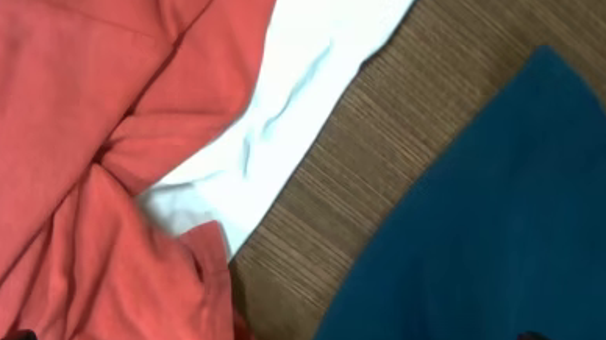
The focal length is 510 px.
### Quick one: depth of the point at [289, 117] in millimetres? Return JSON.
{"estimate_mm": 249}

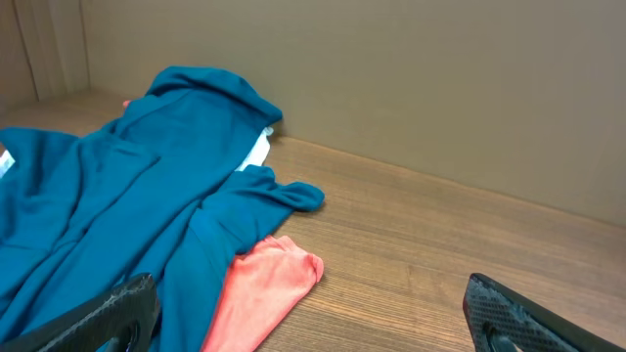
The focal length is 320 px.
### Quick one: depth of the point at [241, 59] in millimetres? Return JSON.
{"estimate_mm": 564}

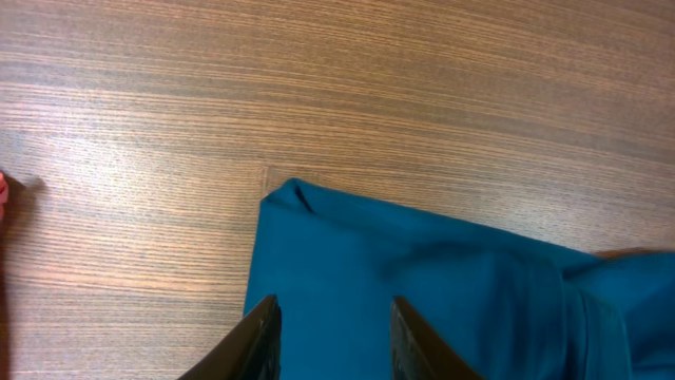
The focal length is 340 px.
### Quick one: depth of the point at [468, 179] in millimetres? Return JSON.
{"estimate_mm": 275}

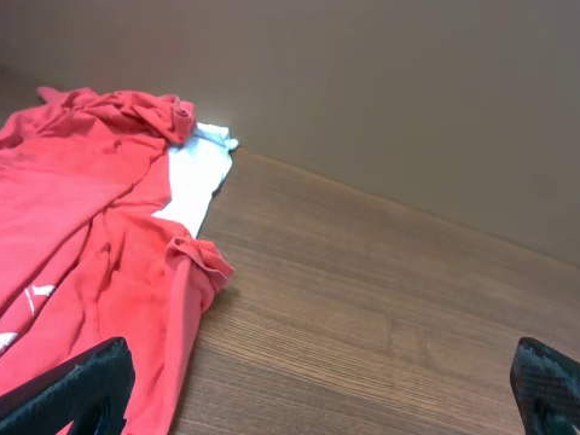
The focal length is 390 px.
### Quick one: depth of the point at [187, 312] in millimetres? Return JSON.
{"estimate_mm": 281}

